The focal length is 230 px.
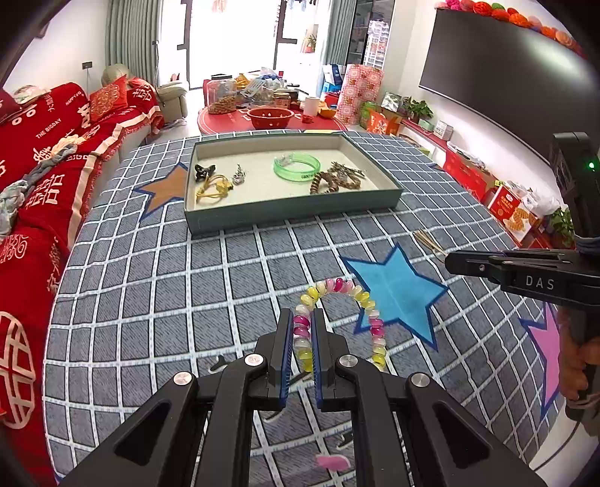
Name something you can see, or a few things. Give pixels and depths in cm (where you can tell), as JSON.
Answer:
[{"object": "table", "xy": [150, 300], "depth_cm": 18.5}, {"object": "beaded bracelet", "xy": [377, 323]}]

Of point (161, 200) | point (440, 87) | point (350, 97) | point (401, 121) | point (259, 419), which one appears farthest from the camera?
point (350, 97)

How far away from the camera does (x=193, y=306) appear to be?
0.621 feet

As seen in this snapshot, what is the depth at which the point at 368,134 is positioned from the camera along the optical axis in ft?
1.811

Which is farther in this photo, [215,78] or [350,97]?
[350,97]

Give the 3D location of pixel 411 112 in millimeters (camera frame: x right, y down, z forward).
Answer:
(1164, -1546, 1935)

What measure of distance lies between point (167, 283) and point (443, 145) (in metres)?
2.167

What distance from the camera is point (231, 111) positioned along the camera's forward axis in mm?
990

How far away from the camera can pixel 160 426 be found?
0.143 feet

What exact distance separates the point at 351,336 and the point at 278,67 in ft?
16.430

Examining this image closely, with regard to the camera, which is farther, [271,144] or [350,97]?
[350,97]

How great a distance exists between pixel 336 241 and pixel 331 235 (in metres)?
0.011

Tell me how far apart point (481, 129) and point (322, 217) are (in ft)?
7.032

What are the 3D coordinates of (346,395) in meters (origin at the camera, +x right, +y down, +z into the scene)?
(0.014, 0.044, 0.063)

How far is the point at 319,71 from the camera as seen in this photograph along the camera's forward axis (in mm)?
2551

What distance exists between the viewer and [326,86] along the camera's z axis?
256.8cm

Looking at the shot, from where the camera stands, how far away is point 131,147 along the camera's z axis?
46.68 inches

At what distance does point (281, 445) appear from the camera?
0.406 feet
